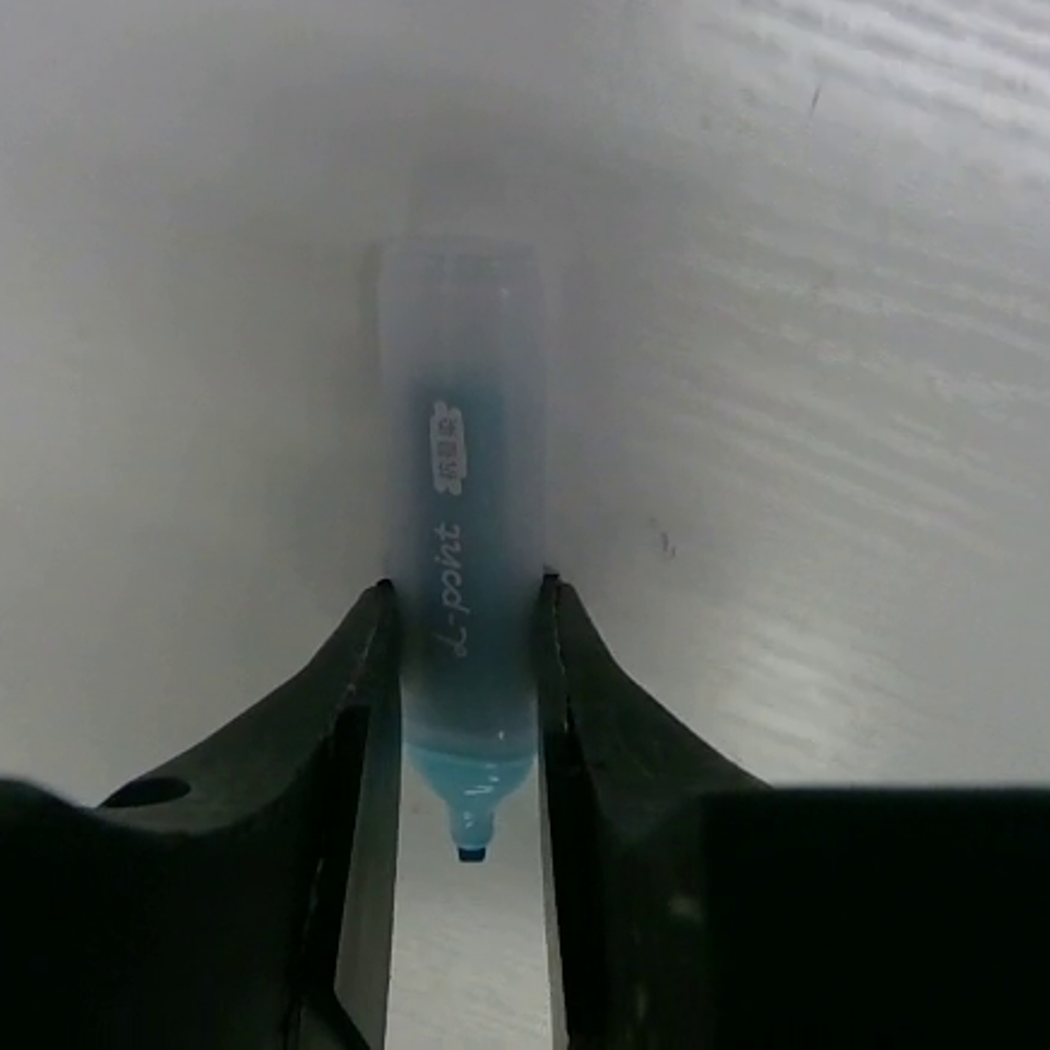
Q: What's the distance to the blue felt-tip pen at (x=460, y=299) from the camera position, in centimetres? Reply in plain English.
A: The estimated depth of the blue felt-tip pen at (x=460, y=299) from the camera is 12.6 centimetres.
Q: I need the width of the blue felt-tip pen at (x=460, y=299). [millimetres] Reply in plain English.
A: The physical width of the blue felt-tip pen at (x=460, y=299) comes out to 22 millimetres.
